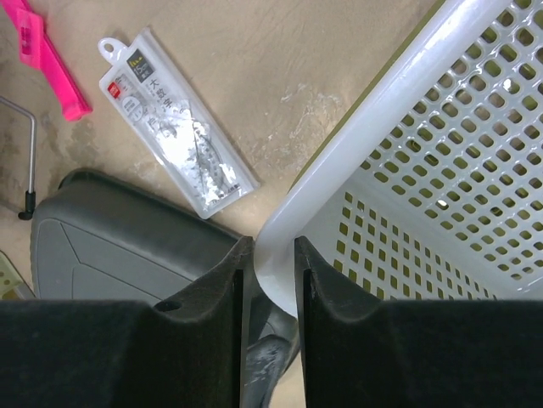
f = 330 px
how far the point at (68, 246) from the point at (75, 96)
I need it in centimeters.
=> ~15.8 centimeters
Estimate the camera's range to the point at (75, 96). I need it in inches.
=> 13.2 inches.
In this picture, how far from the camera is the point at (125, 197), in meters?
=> 0.368 meters from the camera.
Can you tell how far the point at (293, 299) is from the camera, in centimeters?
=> About 15.4 centimeters from the camera.
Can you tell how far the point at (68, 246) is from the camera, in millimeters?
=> It's roughly 359 millimeters from the lens.
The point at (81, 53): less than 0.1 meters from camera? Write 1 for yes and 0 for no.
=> 0
